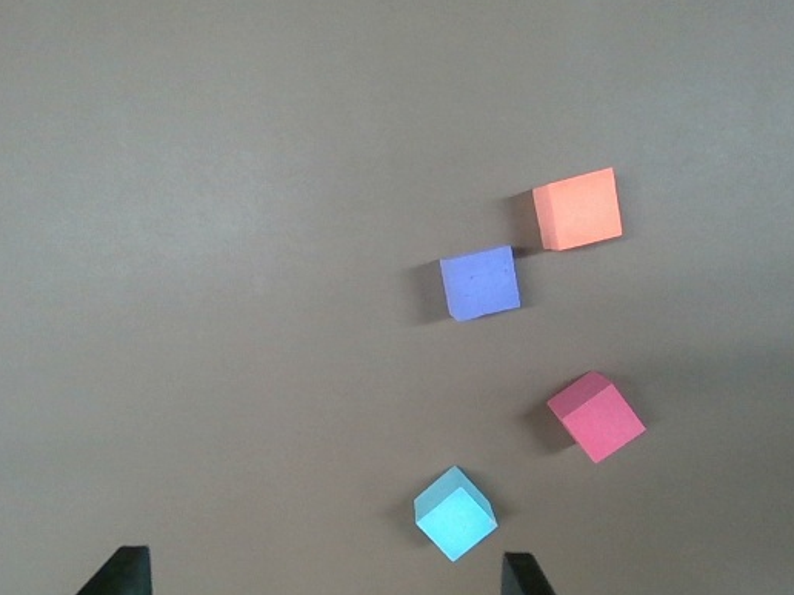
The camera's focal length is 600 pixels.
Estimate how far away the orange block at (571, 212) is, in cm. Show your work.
Actual span ≈ 7.0 cm
Edges: (539, 220), (617, 201)
Span in pixels = sqrt((617 - 539)^2 + (220 - 201)^2) = 80 px
Depth = focal length * actual span / span in pixels = 600 * 7.0 / 80 = 52.5 cm
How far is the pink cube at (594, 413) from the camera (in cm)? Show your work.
Actual span ≈ 7.8 cm
Edges: (572, 384), (619, 446)
Span in pixels = sqrt((619 - 572)^2 + (446 - 384)^2) = 78 px
Depth = focal length * actual span / span in pixels = 600 * 7.8 / 78 = 60.0 cm
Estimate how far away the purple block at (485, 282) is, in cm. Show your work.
Actual span ≈ 6.6 cm
Edges: (444, 292), (514, 276)
Span in pixels = sqrt((514 - 444)^2 + (292 - 276)^2) = 72 px
Depth = focal length * actual span / span in pixels = 600 * 6.6 / 72 = 55.0 cm
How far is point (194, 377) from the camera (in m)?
0.65
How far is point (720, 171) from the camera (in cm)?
59.0
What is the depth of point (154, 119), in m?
0.60
